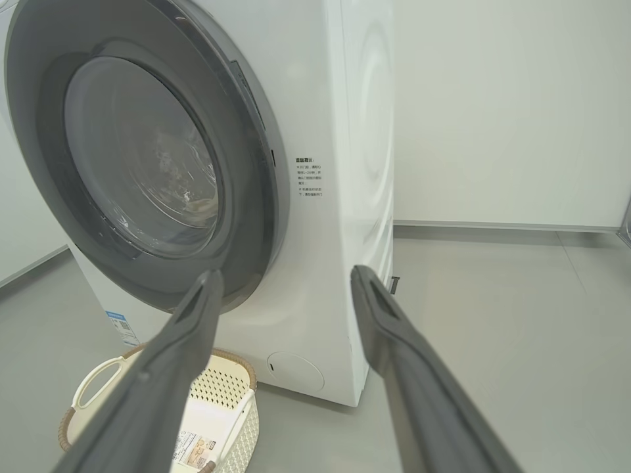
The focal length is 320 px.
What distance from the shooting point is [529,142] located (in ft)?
2.933

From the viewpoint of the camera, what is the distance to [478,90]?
2.826ft

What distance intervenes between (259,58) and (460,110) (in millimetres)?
732

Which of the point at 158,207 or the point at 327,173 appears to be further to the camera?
the point at 158,207

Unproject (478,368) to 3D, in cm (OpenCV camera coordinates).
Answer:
(32.2, 26.3, 66.9)

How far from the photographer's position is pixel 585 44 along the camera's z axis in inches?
30.20

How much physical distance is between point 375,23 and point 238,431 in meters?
0.607

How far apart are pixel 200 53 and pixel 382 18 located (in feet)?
1.082

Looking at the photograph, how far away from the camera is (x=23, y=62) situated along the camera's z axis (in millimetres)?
413

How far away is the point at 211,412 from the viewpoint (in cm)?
61.8

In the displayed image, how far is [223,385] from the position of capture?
599mm

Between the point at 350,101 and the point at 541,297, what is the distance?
2.453 ft

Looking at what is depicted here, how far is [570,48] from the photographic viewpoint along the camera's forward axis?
77.7 centimetres

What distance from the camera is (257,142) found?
1.104 feet

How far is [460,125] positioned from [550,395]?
0.661 meters

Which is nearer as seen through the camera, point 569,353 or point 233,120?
point 233,120

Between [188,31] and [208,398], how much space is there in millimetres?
621

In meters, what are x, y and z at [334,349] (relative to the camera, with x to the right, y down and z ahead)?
(0.028, 0.178, 0.515)

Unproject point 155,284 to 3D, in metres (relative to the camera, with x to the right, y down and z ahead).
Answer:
(-0.276, 0.083, 0.540)

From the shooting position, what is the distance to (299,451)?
55.1cm

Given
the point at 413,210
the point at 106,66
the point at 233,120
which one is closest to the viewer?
the point at 233,120

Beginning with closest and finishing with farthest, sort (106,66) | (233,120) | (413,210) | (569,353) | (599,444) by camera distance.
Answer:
(233,120) < (106,66) < (599,444) < (569,353) < (413,210)

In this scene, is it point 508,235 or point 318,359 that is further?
point 508,235
